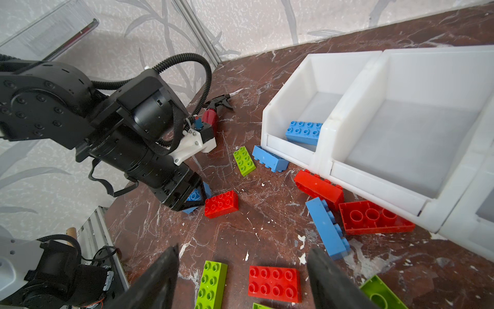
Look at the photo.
Question: Next: overall length of the red lego at <222, 204>.
Answer: 6.8cm

Question: The green lego at <210, 295> vs the blue lego at <337, 245>, which is nearer the lens?
Answer: the blue lego

Question: Is the blue lego at <337, 245> small enough across to fit a 4cm opening? Write 1 for yes and 0 for no.
Answer: 1

Question: Checking: how far is the red lego at <222, 204> from my camera right now?
Answer: 31.9cm

Question: width of the red lego at <222, 204>?
Answer: 3.5cm

